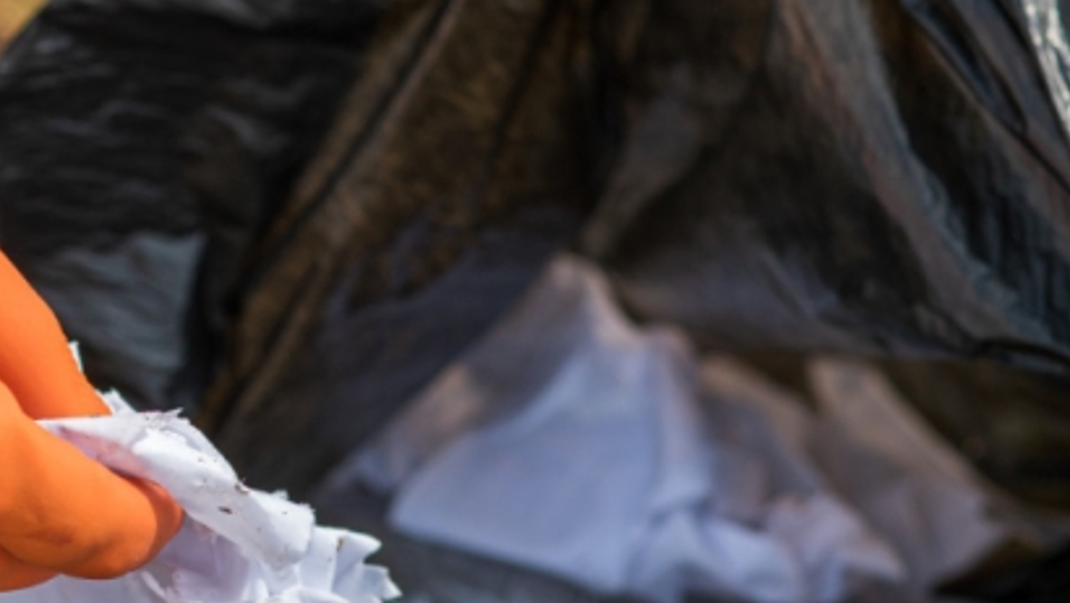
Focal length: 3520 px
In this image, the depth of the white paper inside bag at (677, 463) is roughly 91.7 centimeters.
